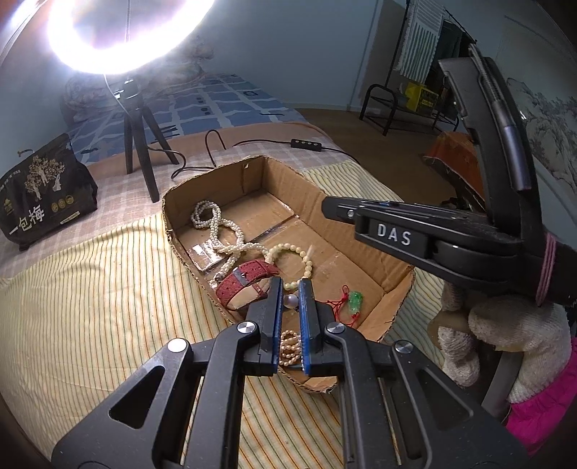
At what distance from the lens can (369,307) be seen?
0.234m

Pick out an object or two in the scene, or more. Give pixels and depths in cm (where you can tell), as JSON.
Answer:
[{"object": "black tripod", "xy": [144, 144], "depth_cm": 27.8}, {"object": "black printed snack bag", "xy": [43, 191]}, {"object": "red fabric watch strap", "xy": [249, 285]}, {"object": "pale bead bracelet", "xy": [292, 253]}]

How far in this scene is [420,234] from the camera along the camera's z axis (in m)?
0.071

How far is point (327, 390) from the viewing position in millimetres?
123

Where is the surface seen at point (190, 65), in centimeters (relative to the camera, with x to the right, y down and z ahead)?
(-45.3, -74.5, 74.2)

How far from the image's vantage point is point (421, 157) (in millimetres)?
1456

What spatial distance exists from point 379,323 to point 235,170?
259 millimetres

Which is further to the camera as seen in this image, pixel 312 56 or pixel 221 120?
pixel 312 56

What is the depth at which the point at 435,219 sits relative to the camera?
71 millimetres

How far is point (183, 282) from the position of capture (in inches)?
9.00

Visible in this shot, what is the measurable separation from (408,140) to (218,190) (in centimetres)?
192.0

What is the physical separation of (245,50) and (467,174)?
5.744 ft

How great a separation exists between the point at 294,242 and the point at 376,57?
7.267 feet

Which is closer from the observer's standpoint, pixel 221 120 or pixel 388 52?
pixel 221 120

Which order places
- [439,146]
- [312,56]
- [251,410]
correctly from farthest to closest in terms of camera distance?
[312,56] > [439,146] > [251,410]

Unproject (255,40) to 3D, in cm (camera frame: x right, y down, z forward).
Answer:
(-23.8, -130.9, 113.7)

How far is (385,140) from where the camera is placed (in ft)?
4.993

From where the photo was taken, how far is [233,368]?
0.184 ft
